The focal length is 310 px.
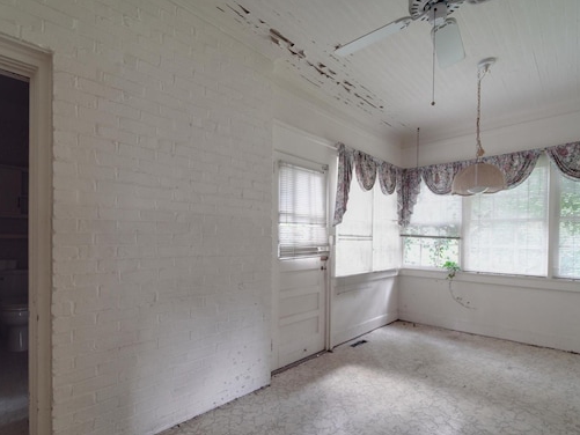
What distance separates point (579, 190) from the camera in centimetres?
388

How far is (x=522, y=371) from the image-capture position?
10.5 ft

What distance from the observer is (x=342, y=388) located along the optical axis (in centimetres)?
270

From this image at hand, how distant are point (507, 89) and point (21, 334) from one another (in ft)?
19.0

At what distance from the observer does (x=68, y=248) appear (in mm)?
1603

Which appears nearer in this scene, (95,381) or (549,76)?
(95,381)

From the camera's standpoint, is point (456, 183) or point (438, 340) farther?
point (438, 340)

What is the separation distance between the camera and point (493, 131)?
14.6ft

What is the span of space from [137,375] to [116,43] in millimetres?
2019

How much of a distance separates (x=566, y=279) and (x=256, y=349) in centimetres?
382

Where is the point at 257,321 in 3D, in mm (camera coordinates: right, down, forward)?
(-285, 895, 2603)

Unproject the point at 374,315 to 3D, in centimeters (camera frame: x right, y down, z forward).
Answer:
(121, 143, 451)

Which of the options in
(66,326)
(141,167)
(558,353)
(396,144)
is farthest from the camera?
(396,144)

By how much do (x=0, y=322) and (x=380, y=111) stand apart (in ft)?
16.6

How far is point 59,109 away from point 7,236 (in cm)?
281

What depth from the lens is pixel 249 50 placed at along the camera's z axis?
2.67 meters

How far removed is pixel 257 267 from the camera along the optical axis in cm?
263

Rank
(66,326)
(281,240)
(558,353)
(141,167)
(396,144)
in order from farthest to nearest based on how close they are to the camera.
(396,144)
(558,353)
(281,240)
(141,167)
(66,326)

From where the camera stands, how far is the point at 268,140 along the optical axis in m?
2.79

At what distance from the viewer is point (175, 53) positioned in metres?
2.15

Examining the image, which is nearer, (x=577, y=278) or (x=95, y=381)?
(x=95, y=381)

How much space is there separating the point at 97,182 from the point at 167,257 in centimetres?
62

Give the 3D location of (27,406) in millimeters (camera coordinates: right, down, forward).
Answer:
(-1942, 1398, 2087)
